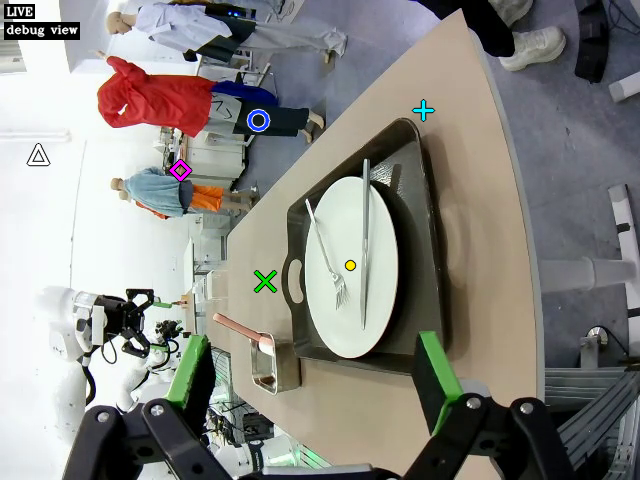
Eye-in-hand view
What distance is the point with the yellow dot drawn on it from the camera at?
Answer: 20.5 inches.
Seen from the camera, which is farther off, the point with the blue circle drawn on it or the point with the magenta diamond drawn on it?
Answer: The point with the magenta diamond drawn on it.
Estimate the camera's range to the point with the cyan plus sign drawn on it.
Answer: 16.1 inches.
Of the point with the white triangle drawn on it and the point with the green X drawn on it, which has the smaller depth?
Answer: The point with the green X drawn on it.
